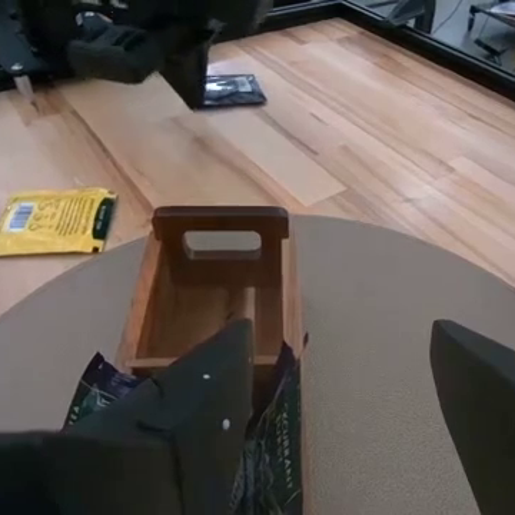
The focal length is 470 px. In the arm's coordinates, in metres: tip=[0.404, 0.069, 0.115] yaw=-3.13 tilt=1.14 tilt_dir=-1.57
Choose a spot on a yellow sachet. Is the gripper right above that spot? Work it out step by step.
Yellow sachet: pixel (55, 222)
Where the gripper would land: (321, 513)
Offset right in the image ≈ -0.178 m
Offset up in the image ≈ 0.176 m
Image right, in the arm's axes = (cos(yaw), sin(yaw)) = (cos(-3.13), sin(-3.13)) = (-1.000, -0.012)
Image up, in the arm's axes = (-sin(yaw), cos(yaw)) = (0.012, -1.000)
Move = offset right · image right + offset up · image up = -0.178 · (-1.000, -0.012) + 0.176 · (0.012, -1.000) = (0.180, -0.174) m
New position = tip + move = (0.404, 0.069) + (0.180, -0.174) = (0.584, -0.105) m
Distance to move = √(0.180² + (-0.174)²) = 0.250 m
Lined up (within 0.02 m)? 0.250 ≥ 0.02, so no
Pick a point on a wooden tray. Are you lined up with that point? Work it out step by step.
Wooden tray: pixel (211, 283)
Where the gripper would land: (321, 513)
Offset right in the image ≈ -0.062 m
Offset up in the image ≈ 0.116 m
Image right, in the arm's axes = (cos(yaw), sin(yaw)) = (cos(-3.13), sin(-3.13)) = (-1.000, -0.012)
Image up, in the arm's axes = (-sin(yaw), cos(yaw)) = (0.012, -1.000)
Move = offset right · image right + offset up · image up = -0.062 · (-1.000, -0.012) + 0.116 · (0.012, -1.000) = (0.063, -0.115) m
New position = tip + move = (0.404, 0.069) + (0.063, -0.115) = (0.467, -0.046) m
Distance to move = √(0.063² + (-0.115)²) = 0.131 m
Lined up (within 0.02 m)? 0.131 ≥ 0.02, so no
